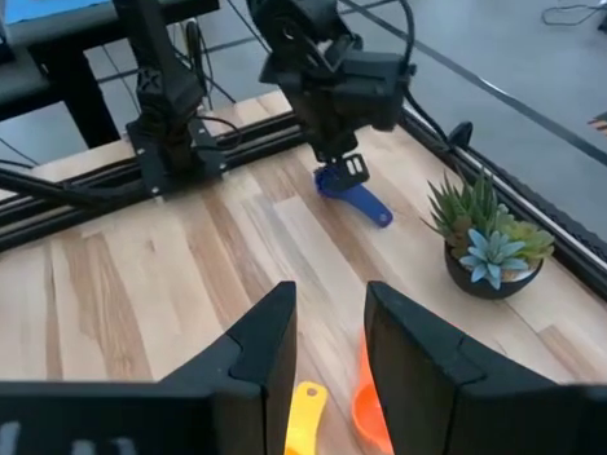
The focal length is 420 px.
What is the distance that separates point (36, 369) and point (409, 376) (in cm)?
52.5

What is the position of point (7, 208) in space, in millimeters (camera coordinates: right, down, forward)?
(-452, -29, 621)

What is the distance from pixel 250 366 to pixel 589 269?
0.547m

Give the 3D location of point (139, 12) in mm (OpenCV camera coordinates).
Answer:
(-189, -247, 473)

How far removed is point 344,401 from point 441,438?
0.390 metres

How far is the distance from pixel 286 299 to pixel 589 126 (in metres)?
2.468

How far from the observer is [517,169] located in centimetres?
189.7

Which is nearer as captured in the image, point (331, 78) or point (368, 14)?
point (331, 78)

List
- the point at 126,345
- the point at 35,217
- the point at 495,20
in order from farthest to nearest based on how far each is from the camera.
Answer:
the point at 495,20, the point at 35,217, the point at 126,345

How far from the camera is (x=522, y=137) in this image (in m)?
2.046

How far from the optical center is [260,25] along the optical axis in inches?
16.04

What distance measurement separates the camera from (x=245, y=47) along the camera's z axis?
2731mm

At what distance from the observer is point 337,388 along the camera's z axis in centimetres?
43.3

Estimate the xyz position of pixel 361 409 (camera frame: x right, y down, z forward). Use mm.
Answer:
(55, 174, 400)

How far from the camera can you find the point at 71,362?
468 millimetres

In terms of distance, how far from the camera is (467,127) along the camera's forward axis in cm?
66.2

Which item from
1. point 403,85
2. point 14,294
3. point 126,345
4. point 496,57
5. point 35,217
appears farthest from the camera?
point 496,57

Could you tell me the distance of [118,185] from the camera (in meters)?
0.669

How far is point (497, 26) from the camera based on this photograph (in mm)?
2849

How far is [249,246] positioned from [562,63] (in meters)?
2.669

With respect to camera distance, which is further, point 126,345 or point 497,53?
point 497,53

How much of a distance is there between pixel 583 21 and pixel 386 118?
3195mm
